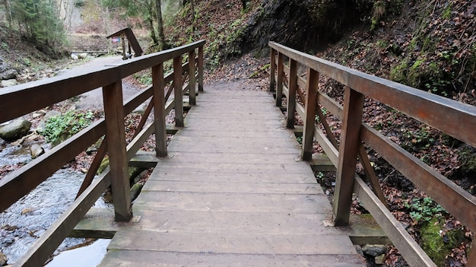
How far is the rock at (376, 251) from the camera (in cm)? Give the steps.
Endpoints: (362, 250), (387, 250)
Real size ≈ 30.6 cm
Size in pixels = 387 − 362 = 25 px
Focal length ≈ 340 px
Distance = focal length × real size ÷ size in pixels = 340 × 30.6 ÷ 25 = 416.2 cm
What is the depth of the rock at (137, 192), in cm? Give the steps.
Endpoints: (141, 183), (132, 201)
Real size ≈ 27.4 cm
Size in pixels = √((141 − 132)² + (201 − 183)²) = 20 px
Distance = focal length × real size ÷ size in pixels = 340 × 27.4 ÷ 20 = 465.8 cm
